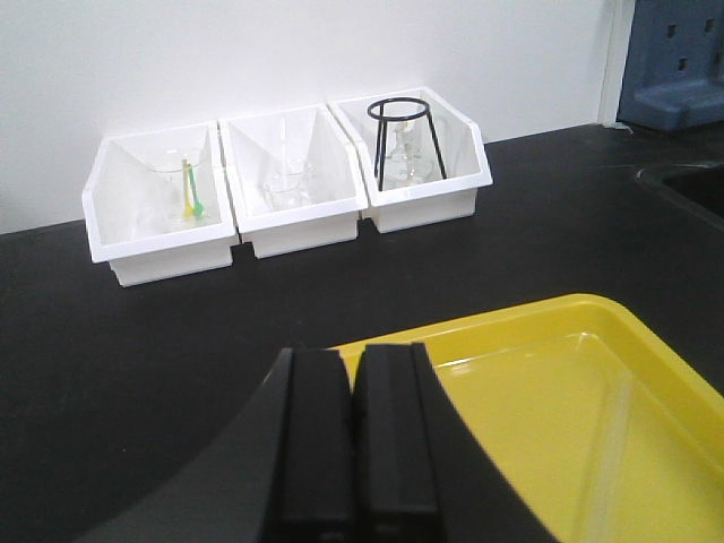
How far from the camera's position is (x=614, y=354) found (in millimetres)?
504

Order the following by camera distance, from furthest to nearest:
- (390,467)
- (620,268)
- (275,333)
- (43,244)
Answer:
(43,244) → (620,268) → (275,333) → (390,467)

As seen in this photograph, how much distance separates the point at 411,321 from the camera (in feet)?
1.87

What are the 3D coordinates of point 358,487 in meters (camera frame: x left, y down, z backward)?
(-0.001, 0.033, -0.078)

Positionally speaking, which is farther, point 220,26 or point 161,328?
point 220,26

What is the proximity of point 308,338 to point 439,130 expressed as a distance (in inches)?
14.79

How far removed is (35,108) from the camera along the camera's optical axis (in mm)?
735

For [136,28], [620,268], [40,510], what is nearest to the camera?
[40,510]

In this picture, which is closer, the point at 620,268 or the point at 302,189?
the point at 620,268

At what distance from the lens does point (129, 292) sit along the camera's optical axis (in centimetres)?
65.7

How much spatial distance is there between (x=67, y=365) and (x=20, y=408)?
57mm

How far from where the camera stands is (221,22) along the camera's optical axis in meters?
0.74

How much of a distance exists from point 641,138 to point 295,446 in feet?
3.12

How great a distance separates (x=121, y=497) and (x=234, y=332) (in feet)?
0.63

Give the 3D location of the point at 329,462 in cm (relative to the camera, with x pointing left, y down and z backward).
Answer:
(0.3, 3.2, -8.3)

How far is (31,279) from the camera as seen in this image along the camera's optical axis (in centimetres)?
69.8

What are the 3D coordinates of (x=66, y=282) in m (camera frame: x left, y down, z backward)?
(0.349, 0.040, -0.687)

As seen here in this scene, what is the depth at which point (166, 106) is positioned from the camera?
777 millimetres

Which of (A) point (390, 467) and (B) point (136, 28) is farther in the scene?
(B) point (136, 28)

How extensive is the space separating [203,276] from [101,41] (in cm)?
33.3

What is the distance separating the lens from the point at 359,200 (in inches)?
26.11

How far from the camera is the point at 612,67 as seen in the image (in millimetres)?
911

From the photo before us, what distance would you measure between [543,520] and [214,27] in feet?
2.21
